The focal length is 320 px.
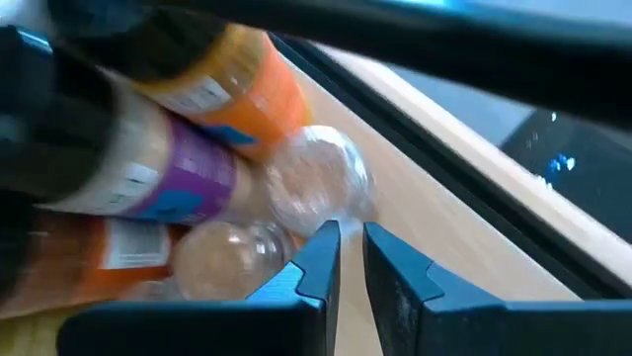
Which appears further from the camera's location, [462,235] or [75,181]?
[462,235]

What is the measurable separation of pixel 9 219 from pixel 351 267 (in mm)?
128

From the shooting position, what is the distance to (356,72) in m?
0.20

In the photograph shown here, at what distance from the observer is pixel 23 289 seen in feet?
0.33

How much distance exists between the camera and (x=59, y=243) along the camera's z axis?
10.7 cm

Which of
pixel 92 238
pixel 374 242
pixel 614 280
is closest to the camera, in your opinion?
pixel 374 242

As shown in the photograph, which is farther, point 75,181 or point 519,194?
point 519,194

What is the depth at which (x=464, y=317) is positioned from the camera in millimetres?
44

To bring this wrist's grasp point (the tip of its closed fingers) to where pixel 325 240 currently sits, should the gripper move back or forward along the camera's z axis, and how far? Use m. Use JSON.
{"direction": "back", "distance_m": 0.021}

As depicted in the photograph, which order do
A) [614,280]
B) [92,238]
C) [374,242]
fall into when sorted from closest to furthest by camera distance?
1. [374,242]
2. [92,238]
3. [614,280]

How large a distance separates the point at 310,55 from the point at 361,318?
6.10 inches

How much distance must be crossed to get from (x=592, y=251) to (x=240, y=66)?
0.18m

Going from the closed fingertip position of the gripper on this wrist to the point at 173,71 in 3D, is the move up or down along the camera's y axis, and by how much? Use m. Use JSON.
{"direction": "up", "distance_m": 0.049}

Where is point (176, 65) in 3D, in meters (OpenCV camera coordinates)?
(-0.041, -0.032, 0.090)

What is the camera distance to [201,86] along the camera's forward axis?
0.10m

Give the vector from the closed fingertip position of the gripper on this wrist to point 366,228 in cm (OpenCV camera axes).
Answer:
(0.4, -0.4, -1.0)

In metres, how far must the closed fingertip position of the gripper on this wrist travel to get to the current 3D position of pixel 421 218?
0.06

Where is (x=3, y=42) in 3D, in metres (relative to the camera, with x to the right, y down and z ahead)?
(-0.074, -0.032, 0.075)

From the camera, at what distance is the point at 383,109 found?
18.6 cm

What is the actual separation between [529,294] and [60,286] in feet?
0.61

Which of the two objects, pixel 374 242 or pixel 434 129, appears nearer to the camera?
pixel 374 242

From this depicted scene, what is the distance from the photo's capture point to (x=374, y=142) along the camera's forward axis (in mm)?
168

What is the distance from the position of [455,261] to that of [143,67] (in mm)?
144

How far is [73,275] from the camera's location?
113mm

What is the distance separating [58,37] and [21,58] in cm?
1.1

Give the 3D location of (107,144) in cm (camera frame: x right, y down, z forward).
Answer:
(-6.1, -1.0, 9.1)

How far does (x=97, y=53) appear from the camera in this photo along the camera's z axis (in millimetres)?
84
